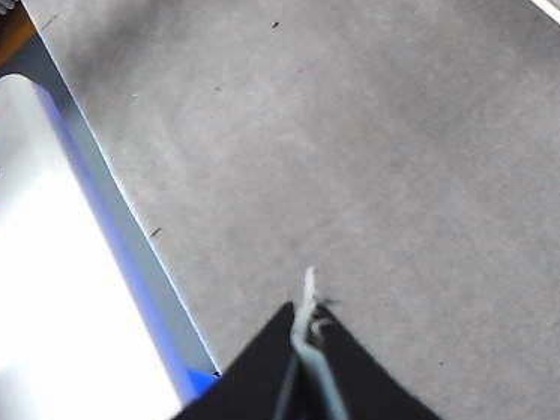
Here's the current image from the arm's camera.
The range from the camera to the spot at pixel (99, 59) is 20.2 in.
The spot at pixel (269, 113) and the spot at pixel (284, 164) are 1.5 in apart.
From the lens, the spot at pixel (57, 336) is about 17.9 in away.
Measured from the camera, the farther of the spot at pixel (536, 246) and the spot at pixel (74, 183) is the spot at pixel (74, 183).
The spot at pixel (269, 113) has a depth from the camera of 16.9 in.
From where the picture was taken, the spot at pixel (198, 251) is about 16.8 in away.
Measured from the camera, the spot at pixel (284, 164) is 16.3 in away.
